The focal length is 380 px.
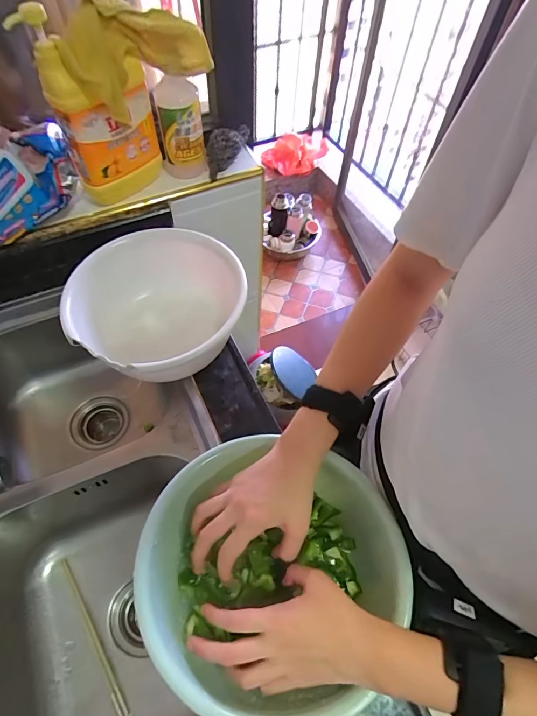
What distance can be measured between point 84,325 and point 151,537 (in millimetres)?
299

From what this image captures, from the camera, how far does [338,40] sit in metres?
2.335

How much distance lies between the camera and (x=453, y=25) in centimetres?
172.3

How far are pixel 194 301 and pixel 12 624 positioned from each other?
54.8 centimetres

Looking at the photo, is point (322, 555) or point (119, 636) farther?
point (119, 636)

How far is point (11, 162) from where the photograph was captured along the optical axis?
0.647 m

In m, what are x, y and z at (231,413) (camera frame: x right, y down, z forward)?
(-0.053, 0.081, 0.530)

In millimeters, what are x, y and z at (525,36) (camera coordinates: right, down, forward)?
(124, -154, 209)

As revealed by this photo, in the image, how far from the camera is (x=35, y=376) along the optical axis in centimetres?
70.9

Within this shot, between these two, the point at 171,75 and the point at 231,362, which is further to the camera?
the point at 171,75

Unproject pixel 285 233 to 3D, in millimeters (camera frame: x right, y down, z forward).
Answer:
(75, -585, 1918)

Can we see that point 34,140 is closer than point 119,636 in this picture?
No

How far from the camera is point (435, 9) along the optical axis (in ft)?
5.420

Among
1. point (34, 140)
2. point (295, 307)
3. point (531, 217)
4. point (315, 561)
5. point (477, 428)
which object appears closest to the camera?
point (531, 217)

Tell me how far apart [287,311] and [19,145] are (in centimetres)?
123.6

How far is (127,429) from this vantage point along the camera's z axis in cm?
69.2

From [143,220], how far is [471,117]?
0.588 meters

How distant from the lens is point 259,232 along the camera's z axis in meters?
0.919

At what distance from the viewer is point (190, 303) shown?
0.634m

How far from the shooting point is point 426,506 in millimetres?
305

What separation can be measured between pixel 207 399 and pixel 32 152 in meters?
0.492

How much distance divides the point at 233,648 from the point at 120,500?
0.347 metres

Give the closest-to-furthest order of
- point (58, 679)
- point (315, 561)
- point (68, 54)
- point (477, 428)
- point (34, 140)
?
point (477, 428) < point (315, 561) < point (58, 679) < point (68, 54) < point (34, 140)
